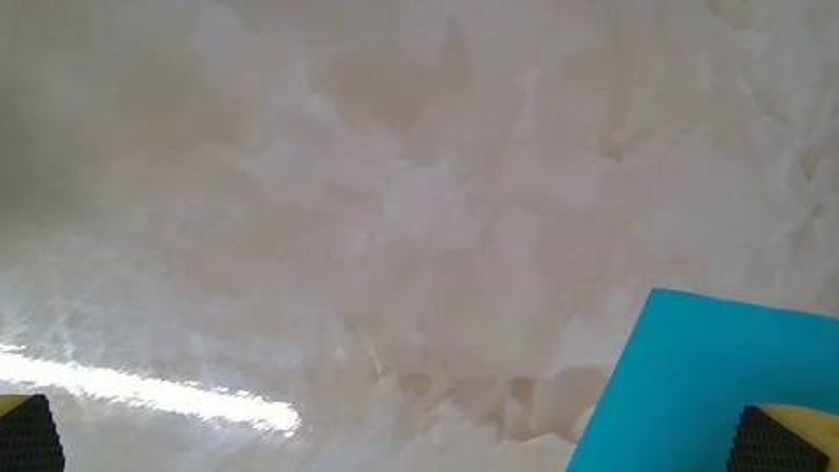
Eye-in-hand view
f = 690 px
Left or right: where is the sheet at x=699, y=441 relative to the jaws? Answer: right
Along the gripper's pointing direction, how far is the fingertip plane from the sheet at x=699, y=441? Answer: around 112 millimeters
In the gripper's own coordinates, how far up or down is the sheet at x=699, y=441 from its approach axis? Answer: 119 millimeters down
